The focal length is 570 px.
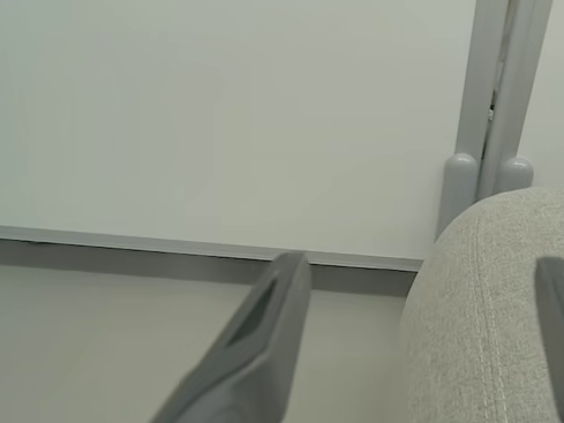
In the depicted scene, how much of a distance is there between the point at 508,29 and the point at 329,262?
0.361 meters

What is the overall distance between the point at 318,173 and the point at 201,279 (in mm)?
255

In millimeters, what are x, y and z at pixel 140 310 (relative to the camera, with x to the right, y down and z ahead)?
(-179, 130, 780)

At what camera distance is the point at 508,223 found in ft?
1.090

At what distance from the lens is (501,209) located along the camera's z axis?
1.162 feet

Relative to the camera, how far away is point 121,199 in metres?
0.757

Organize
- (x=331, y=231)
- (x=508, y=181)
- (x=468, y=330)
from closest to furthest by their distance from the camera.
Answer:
(x=468, y=330)
(x=508, y=181)
(x=331, y=231)

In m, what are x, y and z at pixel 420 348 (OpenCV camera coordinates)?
(0.077, 0.078, 0.312)

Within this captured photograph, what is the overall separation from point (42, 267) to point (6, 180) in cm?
14.8

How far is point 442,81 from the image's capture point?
1.967ft

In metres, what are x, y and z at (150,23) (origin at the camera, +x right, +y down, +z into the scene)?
(-0.135, -0.197, 0.637)

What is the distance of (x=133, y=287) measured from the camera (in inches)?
32.23

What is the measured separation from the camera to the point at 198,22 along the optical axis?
62.5cm

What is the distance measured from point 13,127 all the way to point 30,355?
0.268 m

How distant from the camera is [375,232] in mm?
711

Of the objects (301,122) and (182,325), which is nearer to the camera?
(301,122)

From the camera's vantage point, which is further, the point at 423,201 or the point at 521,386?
the point at 423,201

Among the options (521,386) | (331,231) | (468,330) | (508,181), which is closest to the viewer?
(521,386)

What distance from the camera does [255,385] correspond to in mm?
86

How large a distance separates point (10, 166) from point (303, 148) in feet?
1.184

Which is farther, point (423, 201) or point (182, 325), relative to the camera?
point (182, 325)

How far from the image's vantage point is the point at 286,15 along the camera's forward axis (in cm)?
60.2
